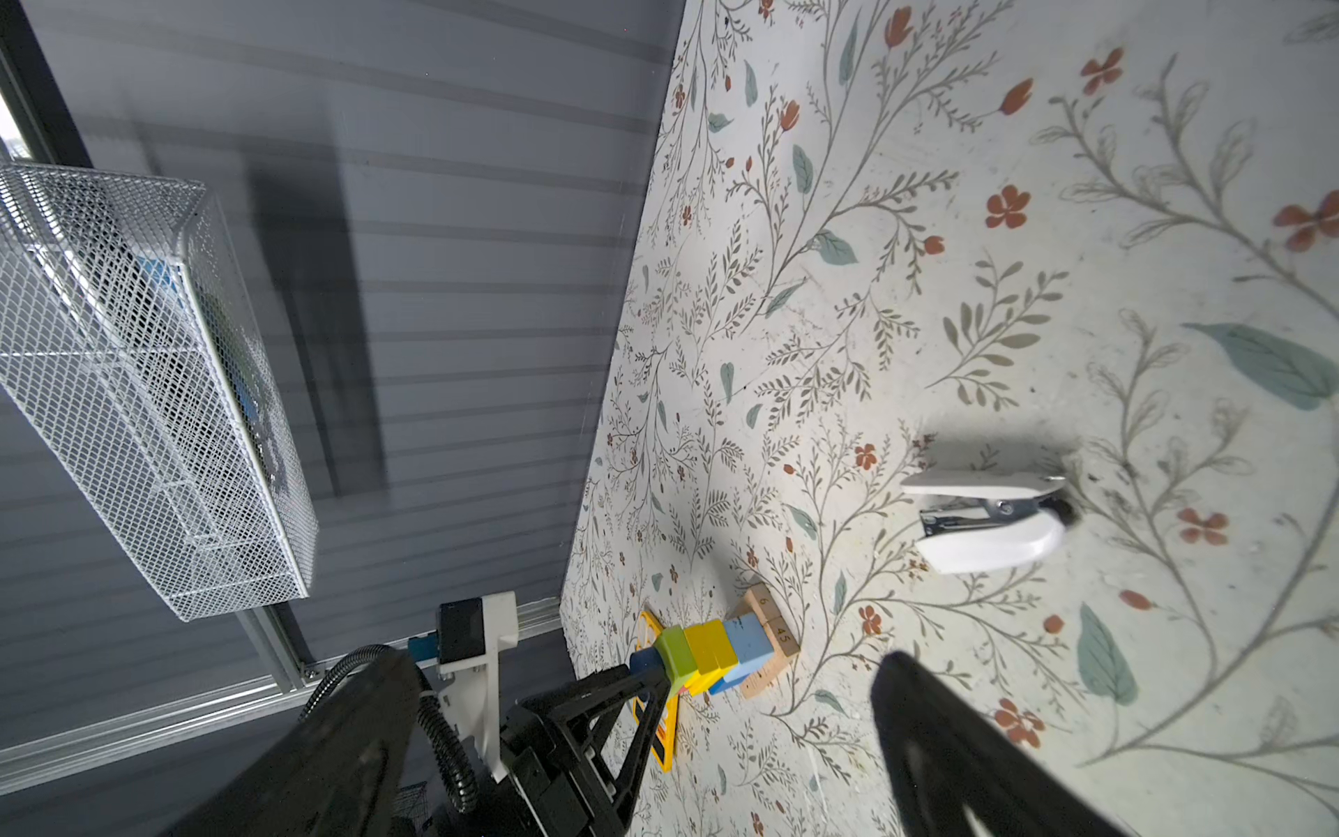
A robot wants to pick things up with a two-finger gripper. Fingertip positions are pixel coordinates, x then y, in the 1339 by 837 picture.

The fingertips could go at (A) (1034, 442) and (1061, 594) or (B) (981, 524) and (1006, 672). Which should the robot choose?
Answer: A

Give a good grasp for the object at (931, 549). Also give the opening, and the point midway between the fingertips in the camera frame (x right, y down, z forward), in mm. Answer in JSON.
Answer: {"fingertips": [[983, 442], [1015, 594]], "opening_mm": 60, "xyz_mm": [151, 44, 200]}

